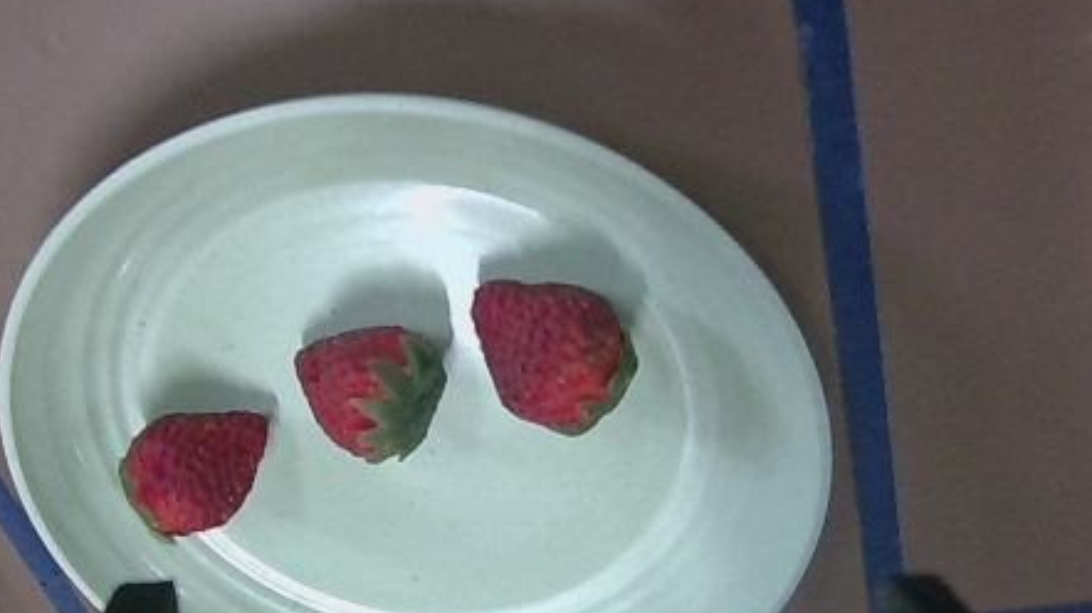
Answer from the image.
(1) Tell me how wide the strawberry near (557,347) is.
(A) 3.0 cm
(B) 6.0 cm
Solution: (A) 3.0 cm
